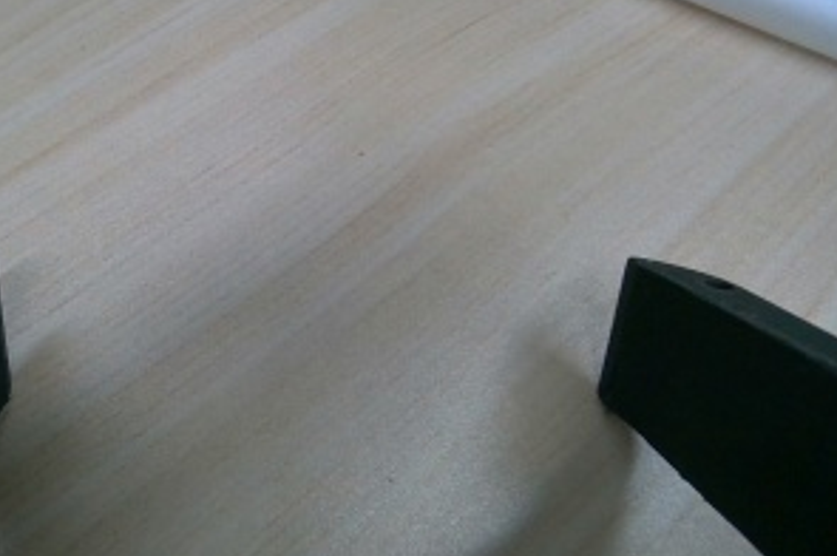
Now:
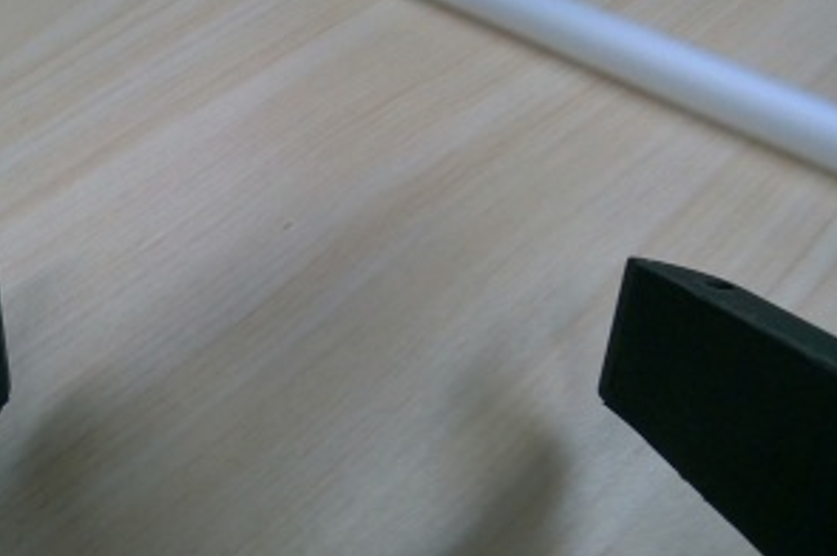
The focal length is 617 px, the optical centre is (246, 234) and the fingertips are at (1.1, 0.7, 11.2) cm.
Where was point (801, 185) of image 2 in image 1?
out of view
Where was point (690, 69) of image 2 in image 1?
out of view
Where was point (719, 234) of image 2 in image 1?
[800, 185]
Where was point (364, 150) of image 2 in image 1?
[435, 81]
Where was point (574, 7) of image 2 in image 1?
out of view
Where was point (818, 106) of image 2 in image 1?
out of view
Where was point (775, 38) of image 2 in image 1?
out of view
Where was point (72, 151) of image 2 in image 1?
[130, 80]
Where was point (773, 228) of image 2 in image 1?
out of view
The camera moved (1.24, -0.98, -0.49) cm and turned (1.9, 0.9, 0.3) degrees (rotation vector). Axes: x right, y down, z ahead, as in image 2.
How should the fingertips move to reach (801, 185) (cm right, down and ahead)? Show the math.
In image 1: out of view, so can't triangulate
Depth by eye ≈ 12.9 cm
Right of the camera = (x − centre x) × depth / focal length = (801 − 246) × 12.9 / 617 = 11.6 cm
Down from the camera = (y − centre y) × depth / focal length = (185 − 234) × 12.9 / 617 = -1.0 cm
From the fingertips = (right, down, depth) − fingertips = (11.6, -1.0, 12.9) − (1.1, 0.7, 11.2) = (10.5, -1.7, 1.7) cm
Is that point where the fingertips would close? no
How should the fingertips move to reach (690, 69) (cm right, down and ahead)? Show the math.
In image 1: out of view, so can't triangulate
Depth by eye ≈ 13.5 cm
Right of the camera = (x − centre x) × depth / focal length = (690 − 246) × 13.5 / 617 = 9.7 cm
Down from the camera = (y − centre y) × depth / focal length = (69 − 234) × 13.5 / 617 = -3.6 cm
From the fingertips = (right, down, depth) − fingertips = (9.7, -3.6, 13.5) − (1.1, 0.7, 11.2) = (8.6, -4.3, 2.3) cm
Is that point where the fingertips would close? no
